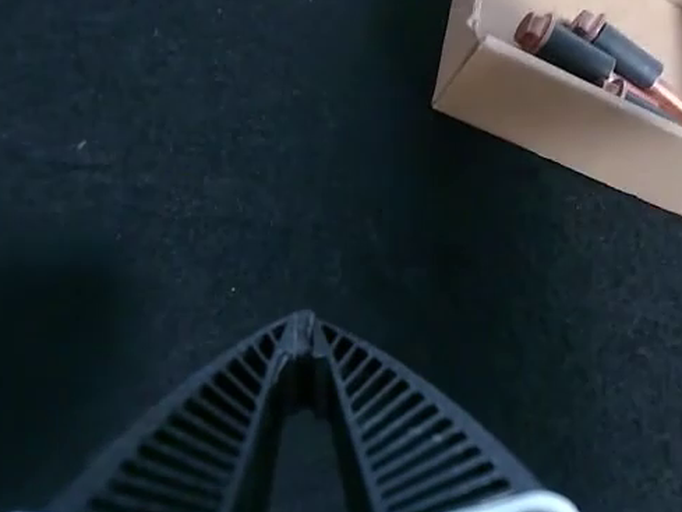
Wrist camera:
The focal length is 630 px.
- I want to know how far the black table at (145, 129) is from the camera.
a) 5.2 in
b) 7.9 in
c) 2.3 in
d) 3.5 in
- b
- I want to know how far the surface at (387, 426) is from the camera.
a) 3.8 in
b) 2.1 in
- a
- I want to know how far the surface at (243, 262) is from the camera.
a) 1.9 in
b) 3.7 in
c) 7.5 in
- c
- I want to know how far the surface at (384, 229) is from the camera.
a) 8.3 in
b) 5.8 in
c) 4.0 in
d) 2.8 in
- a
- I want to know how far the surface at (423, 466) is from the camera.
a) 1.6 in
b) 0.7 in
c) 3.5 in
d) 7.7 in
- c
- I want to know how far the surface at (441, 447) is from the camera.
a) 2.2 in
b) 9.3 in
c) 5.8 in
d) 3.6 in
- d
